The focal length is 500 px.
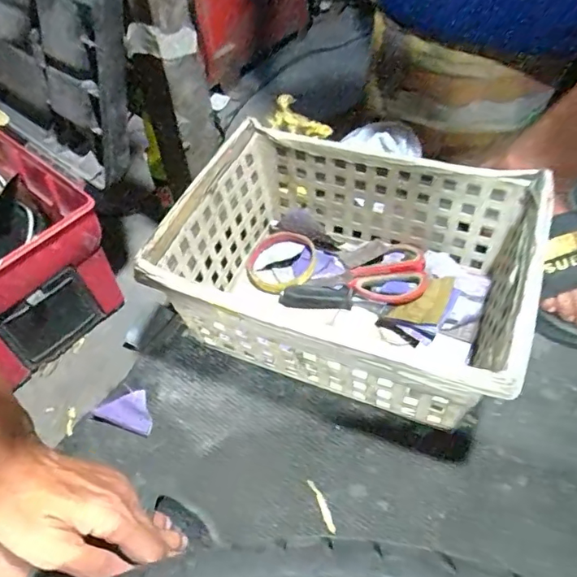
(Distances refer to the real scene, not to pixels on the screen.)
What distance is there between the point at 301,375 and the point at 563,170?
1.141ft

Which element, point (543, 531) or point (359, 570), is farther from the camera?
point (543, 531)

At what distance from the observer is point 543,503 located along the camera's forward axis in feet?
1.415

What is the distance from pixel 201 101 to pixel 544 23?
14.58 inches

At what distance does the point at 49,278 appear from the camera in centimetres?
51.9

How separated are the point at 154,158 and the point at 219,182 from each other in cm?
14.0

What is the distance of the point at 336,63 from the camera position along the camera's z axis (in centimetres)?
102.9

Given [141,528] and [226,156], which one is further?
[226,156]

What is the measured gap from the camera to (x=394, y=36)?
653 millimetres

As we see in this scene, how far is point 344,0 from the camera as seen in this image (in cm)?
110.3

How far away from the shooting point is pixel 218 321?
0.477 metres

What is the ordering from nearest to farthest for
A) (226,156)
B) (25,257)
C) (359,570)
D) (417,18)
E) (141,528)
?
(359,570), (141,528), (25,257), (226,156), (417,18)

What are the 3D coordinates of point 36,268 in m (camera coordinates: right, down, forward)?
(-0.250, -0.020, 0.498)

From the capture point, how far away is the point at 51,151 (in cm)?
56.4

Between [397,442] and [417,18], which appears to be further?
[417,18]

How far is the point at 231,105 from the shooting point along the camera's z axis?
0.916 m

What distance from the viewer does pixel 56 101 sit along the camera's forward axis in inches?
20.50

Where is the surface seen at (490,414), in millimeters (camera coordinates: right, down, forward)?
(193, 120, 480)

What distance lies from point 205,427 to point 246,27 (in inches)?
33.85

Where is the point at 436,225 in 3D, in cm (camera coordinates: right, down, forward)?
(16.5, -7.1, 56.2)

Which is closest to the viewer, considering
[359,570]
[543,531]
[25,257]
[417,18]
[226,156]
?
[359,570]

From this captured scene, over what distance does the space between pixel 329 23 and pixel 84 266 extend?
0.857 m

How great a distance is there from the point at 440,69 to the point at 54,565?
633 millimetres
